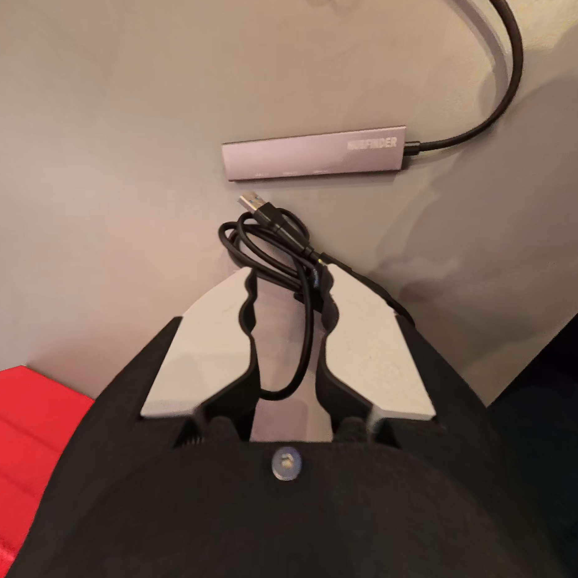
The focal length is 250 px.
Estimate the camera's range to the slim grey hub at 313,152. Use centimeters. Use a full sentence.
Looking through the camera, the slim grey hub at 313,152 is about 14.3 centimeters away.

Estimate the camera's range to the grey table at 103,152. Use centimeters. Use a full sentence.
Looking through the camera, the grey table at 103,152 is about 18.8 centimeters away.

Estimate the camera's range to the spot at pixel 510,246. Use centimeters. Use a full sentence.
Looking through the camera, the spot at pixel 510,246 is about 13.8 centimeters away.

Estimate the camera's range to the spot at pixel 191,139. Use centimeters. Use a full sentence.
Looking through the camera, the spot at pixel 191,139 is about 17.0 centimeters away.

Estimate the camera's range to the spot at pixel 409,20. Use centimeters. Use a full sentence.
Looking through the camera, the spot at pixel 409,20 is about 13.1 centimeters away.

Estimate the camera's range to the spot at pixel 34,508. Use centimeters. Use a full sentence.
Looking through the camera, the spot at pixel 34,508 is about 14.2 centimeters away.

